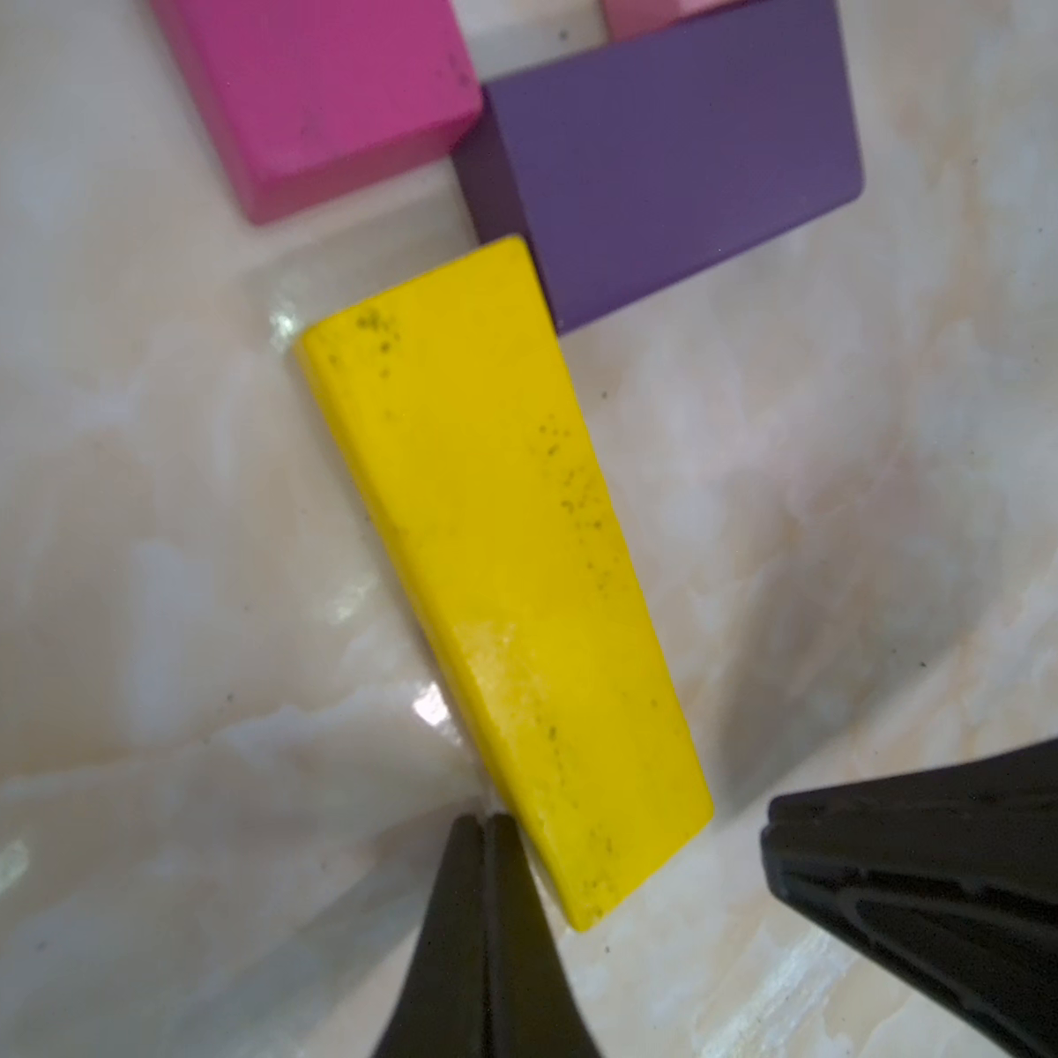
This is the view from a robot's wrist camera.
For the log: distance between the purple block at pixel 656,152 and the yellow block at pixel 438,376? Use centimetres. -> 4.4cm.
